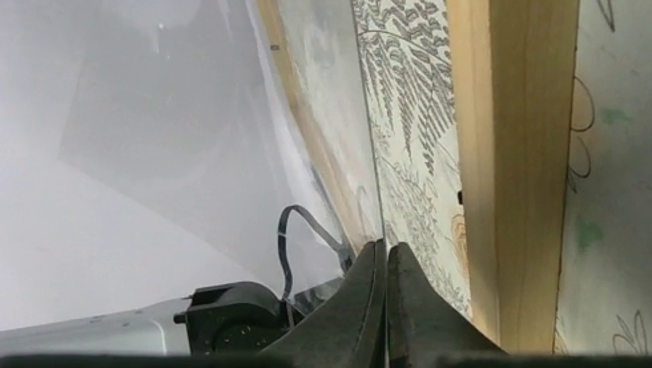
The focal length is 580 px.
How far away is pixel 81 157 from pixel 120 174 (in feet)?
0.144

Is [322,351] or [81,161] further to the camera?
[81,161]

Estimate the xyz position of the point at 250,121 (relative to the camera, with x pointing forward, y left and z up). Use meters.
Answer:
(0.696, 0.087, 0.074)

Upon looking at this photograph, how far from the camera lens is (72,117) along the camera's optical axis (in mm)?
646

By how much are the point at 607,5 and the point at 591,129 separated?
22 mm

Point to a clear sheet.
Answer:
[168, 98]

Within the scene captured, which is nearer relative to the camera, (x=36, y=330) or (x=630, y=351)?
(x=630, y=351)

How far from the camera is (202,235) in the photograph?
2.449 ft

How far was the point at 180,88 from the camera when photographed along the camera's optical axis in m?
0.658

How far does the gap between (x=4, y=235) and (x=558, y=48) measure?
0.721 metres

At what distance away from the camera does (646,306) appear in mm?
92

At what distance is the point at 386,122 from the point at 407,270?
5.06 inches

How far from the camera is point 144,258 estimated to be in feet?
2.425

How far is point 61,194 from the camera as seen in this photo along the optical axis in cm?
68.0

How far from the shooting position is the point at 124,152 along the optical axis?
2.218 feet

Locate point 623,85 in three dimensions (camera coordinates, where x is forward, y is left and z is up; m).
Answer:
(0.078, -0.043, 0.014)

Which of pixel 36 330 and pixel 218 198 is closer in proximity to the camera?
pixel 36 330

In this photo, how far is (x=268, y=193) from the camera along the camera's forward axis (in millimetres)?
744
